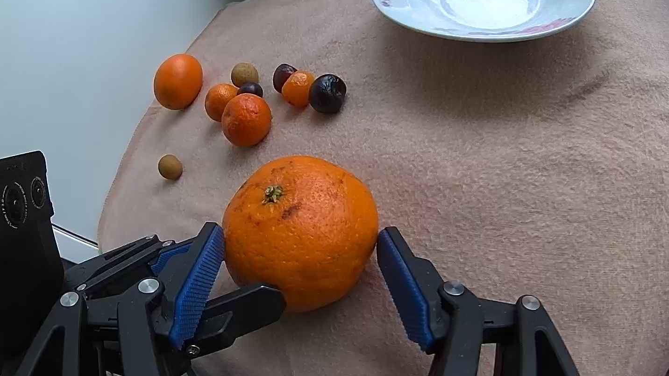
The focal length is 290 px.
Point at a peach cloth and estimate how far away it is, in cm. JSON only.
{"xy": [517, 163], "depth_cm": 10.7}
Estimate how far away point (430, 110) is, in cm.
15.3
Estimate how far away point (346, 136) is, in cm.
17.8
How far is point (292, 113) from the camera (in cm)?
22.2
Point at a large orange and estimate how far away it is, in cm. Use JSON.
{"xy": [301, 223], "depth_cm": 10.4}
